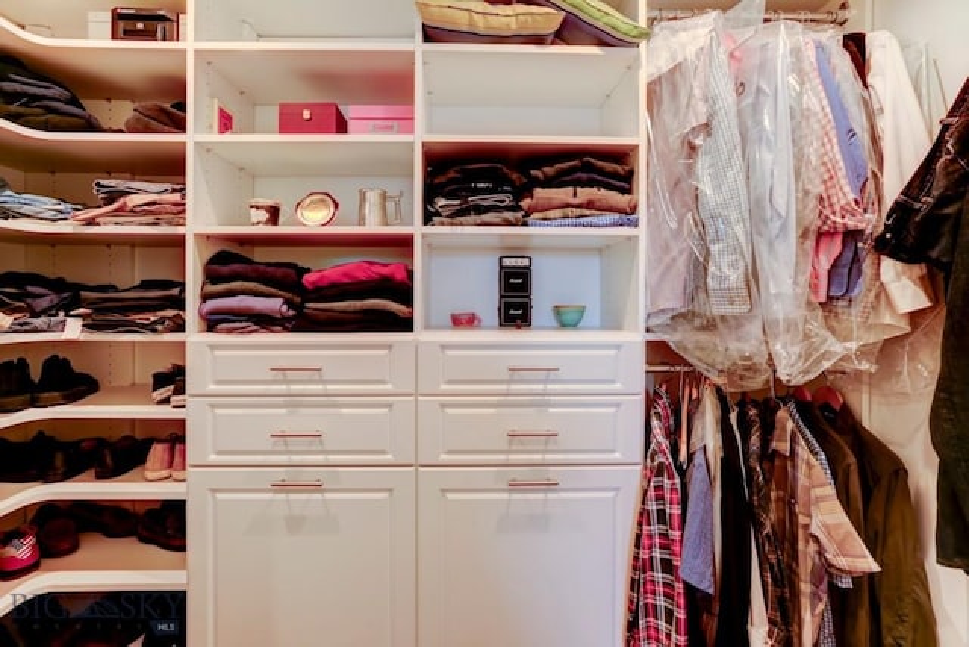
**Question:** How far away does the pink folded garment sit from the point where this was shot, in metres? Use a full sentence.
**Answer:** The picture puts the pink folded garment at a depth of 1.60m.

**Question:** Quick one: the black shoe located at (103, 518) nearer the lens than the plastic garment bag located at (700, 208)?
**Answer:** Nope.

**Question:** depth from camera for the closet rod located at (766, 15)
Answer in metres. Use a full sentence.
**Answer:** From the lens, the closet rod located at (766, 15) is about 1.63m away.

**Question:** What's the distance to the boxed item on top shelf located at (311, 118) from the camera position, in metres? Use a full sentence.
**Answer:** From the viewpoint of this photo, the boxed item on top shelf located at (311, 118) is 1.67m away.

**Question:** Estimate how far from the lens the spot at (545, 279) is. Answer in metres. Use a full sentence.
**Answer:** In this image, the depth of the spot at (545, 279) is roughly 1.92m.

